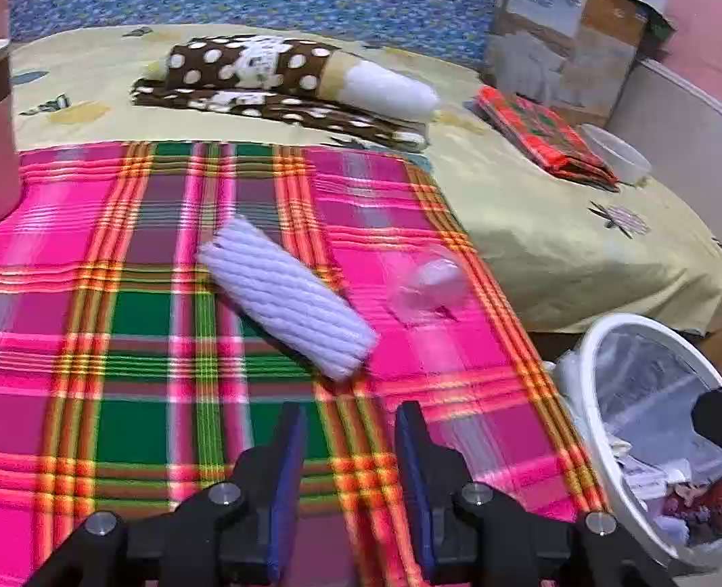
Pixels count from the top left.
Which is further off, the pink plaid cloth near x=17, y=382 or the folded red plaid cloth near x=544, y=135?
The folded red plaid cloth

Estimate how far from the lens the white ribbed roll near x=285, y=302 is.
20.7 cm

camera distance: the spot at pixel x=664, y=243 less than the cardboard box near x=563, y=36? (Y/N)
Y

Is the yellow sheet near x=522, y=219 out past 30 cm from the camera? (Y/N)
Y

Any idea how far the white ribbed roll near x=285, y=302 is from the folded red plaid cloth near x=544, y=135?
83.2 cm

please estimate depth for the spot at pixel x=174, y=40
84.5 cm

